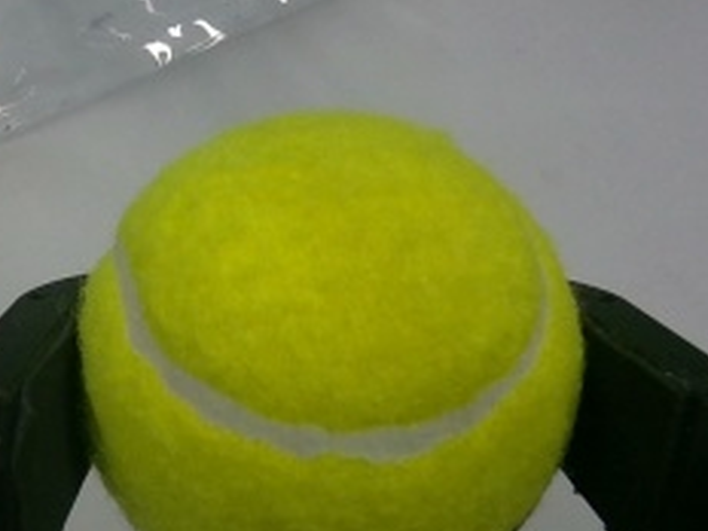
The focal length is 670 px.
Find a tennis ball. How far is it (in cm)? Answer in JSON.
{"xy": [334, 349], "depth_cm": 6.8}
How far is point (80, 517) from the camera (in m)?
0.195
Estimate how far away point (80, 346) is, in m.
0.083
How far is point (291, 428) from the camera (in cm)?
6.6
